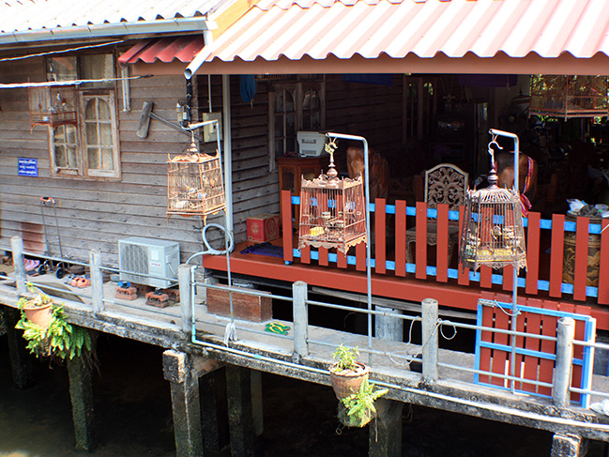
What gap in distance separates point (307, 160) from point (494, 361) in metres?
4.42

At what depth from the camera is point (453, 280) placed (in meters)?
7.59

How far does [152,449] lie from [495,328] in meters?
5.80

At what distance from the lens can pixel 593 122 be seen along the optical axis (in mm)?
17590

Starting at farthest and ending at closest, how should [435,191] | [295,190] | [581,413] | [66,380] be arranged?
[66,380] > [295,190] > [435,191] > [581,413]

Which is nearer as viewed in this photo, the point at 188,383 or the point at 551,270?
the point at 551,270

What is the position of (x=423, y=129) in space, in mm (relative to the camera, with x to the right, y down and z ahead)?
(2390, -1994, 13736)

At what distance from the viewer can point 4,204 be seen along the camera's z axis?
11.4 metres

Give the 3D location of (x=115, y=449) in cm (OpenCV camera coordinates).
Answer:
(-269, 315, 986)

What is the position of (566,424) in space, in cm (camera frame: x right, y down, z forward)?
(222, 166, 579)

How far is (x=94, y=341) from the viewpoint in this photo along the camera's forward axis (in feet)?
31.8

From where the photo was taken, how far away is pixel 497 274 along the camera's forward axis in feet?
23.6

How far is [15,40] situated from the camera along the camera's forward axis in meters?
8.85

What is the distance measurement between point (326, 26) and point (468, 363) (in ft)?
12.3

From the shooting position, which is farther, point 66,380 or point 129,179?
point 66,380

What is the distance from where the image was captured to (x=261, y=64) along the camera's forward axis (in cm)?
702

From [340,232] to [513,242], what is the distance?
1769 mm

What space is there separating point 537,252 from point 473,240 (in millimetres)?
933

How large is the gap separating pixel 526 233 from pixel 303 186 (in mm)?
2356

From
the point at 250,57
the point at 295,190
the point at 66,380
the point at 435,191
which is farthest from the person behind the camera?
the point at 66,380

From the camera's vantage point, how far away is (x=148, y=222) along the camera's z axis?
959 cm

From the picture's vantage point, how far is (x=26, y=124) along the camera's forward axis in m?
10.7

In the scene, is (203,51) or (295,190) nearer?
(203,51)
